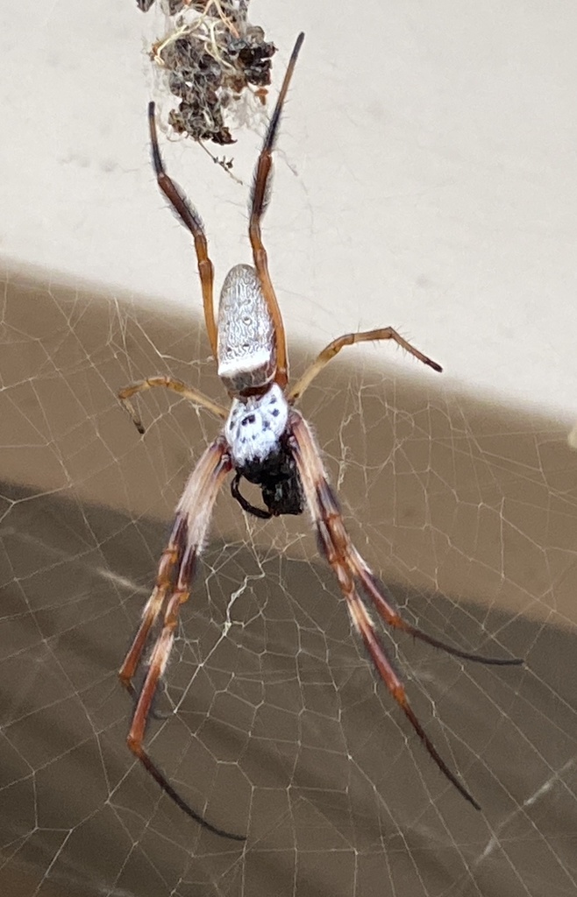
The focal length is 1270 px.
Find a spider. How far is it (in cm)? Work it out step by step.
Pixel: (257, 460)
Endpoints: (238, 836), (295, 45)
Size in the image = √((295 − 238)² + (836 − 45)²) = 793 px
Real size ≈ 9.2 cm
Distance from the camera = focal length × real size ÷ size in the image = 1270 × 9.2 ÷ 793 = 14.7 cm
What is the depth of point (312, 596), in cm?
19.4
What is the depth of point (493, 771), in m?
0.193
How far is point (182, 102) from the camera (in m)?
0.162
